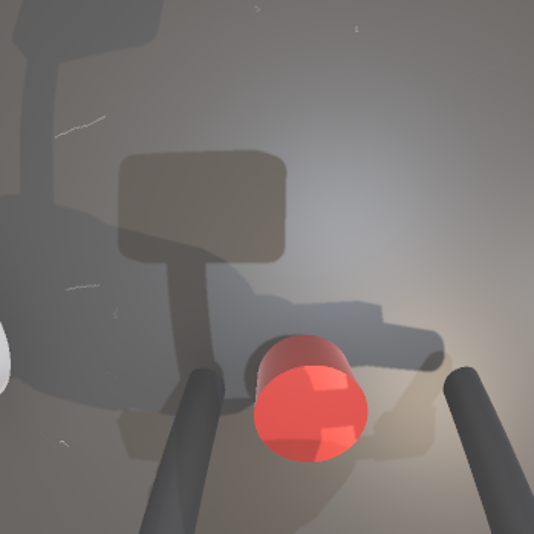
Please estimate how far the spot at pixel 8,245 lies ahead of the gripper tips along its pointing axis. Approximately 2 centimetres.
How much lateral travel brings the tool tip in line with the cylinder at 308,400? Left by 1 centimetre.
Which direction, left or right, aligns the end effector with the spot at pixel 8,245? Left.
